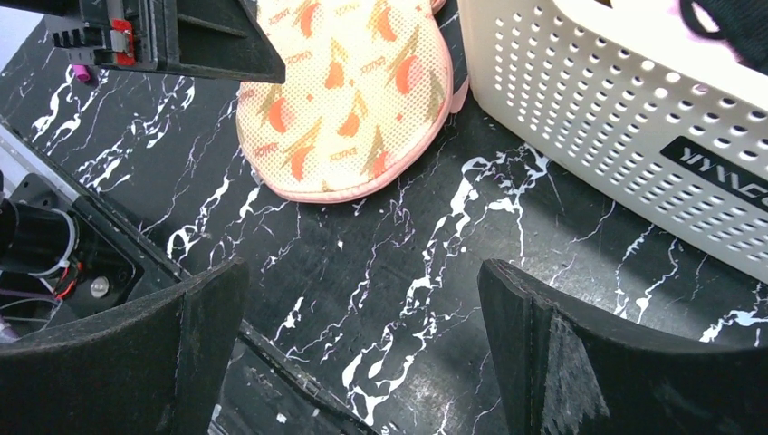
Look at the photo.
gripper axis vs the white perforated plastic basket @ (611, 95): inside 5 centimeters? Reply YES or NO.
NO
